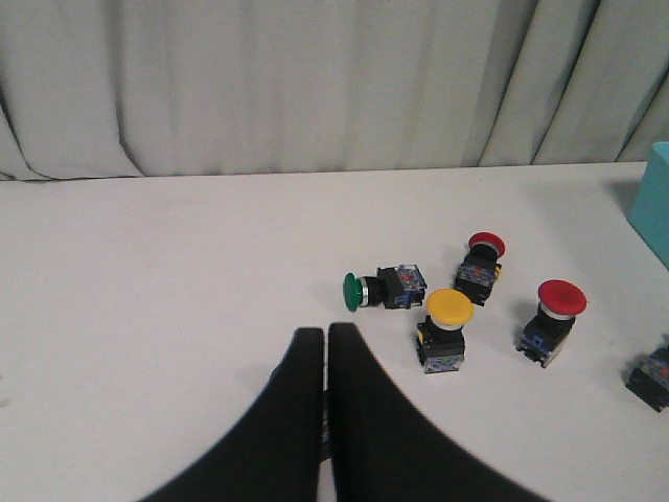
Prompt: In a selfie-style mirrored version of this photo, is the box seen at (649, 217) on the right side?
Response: no

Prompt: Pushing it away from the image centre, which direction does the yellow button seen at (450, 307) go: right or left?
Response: right

